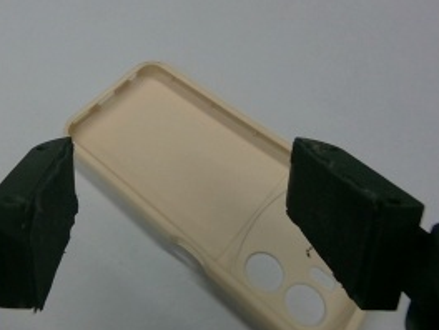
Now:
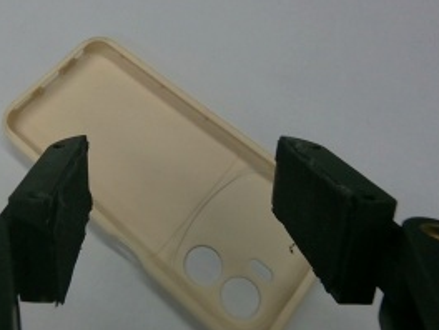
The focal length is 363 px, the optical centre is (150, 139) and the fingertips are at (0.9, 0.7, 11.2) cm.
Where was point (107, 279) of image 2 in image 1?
[167, 284]
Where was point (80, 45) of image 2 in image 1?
[134, 68]
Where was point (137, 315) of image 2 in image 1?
[199, 321]
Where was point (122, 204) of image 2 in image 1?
[180, 211]
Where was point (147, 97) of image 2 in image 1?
[198, 115]
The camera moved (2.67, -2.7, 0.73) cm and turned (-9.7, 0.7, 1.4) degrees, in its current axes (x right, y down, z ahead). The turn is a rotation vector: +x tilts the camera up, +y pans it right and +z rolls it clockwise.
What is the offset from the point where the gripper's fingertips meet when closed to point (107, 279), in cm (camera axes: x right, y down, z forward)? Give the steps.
Same point in image 1: (167, 284)
Lens distortion: small
Corrected for the turn = (167, 284) rotated by (9.7, -0.7, -1.4) degrees = (164, 216)
Shift in y = 216 − 279 = -63 px
Pixels from centre = 216 − 139 = 77 px
Depth = (focal length × move down − pixels from centre × move ahead) / shift = (363 × (-2.7) − 77 × 0.73) / (-63) = (-980.1 − 56.21) / (-63) = -1036.31 / (-63) = 16.4 cm
Right of the camera = (x − centre x) × depth / focal length = (107 − 150) × 16.4 / 363 = -1.9 cm
Down from the camera = (y − centre y) × depth / focal length = (279 − 139) × 16.4 / 363 = 6.3 cm
Offset = (right, down, depth) − fingertips = (-1.9, 6.3, 16.4) − (0.9, 0.7, 11.2) = (-2.8, 5.6, 5.2) cm
Between the fingers? no
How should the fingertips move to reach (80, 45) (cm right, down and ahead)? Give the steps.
Same point in image 1: (134, 68)
Lens distortion: small
Corrected for the turn = (134, 68) rotated by (9.7, -0.7, -1.4) degrees = (126, 2)
Shift in x = 126 − 80 = 46 px
Pixels from centre = 126 − 150 = -24 px
Depth = (focal length × move right − pixels from centre × move ahead) / shift = (363 × 2.67 − (-24) × 0.73) / 46 = (969.21 − (-17.52)) / 46 = 986.73 / 46 = 21.5 cm
Right of the camera = (x − centre x) × depth / focal length = (80 − 150) × 21.5 / 363 = -4.1 cm
Down from the camera = (y − centre y) × depth / focal length = (45 − 139) × 21.5 / 363 = -5.6 cm
Offset = (right, down, depth) − fingertips = (-4.1, -5.6, 21.5) − (0.9, 0.7, 11.2) = (-5.0, -6.3, 10.3) cm
Between the fingers? no
